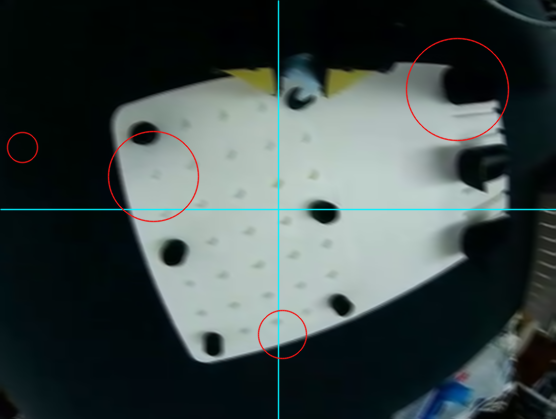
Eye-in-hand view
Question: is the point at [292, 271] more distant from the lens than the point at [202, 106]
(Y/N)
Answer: Y

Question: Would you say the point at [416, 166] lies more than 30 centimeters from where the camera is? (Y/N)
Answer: N

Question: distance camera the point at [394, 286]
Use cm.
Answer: about 16.0 centimeters

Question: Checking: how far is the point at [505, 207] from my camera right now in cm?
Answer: about 18.0 centimeters

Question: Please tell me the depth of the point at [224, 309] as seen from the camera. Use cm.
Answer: about 13.8 centimeters

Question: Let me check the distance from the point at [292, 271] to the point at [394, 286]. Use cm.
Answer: about 7.7 centimeters

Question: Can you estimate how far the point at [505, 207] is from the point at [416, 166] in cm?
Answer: about 14.1 centimeters

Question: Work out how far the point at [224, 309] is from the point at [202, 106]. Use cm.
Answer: about 11.1 centimeters

